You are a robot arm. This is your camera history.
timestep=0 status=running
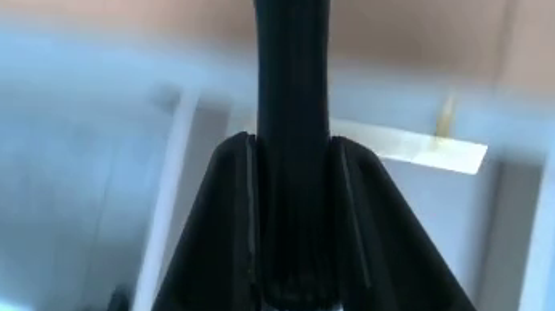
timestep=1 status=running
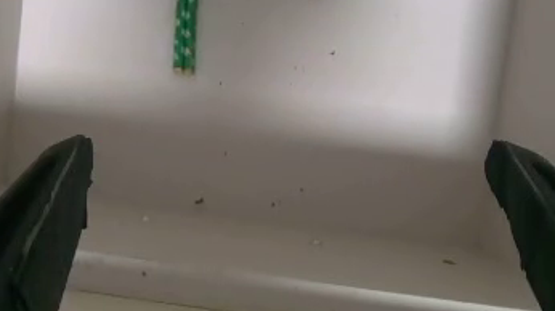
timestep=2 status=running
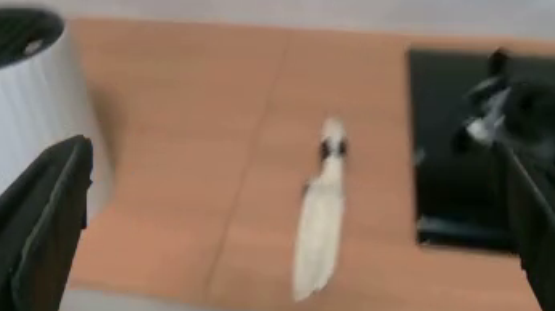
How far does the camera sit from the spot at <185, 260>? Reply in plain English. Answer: Looks like 20.3 inches.
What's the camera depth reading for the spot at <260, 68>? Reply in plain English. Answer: Approximately 32.2 inches.
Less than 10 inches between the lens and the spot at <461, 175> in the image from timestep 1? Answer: No.
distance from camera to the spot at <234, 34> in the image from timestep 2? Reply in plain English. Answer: It's about 35.6 inches away.
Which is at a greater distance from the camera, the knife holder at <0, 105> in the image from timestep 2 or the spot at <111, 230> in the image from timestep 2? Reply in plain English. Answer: I think the spot at <111, 230> in the image from timestep 2.
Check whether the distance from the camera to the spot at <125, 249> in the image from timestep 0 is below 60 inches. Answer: Yes.
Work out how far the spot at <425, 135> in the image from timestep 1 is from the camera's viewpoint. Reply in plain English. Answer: Roughly 14.3 inches from the viewpoint.
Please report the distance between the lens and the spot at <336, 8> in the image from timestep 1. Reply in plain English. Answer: It's 14.2 inches away.
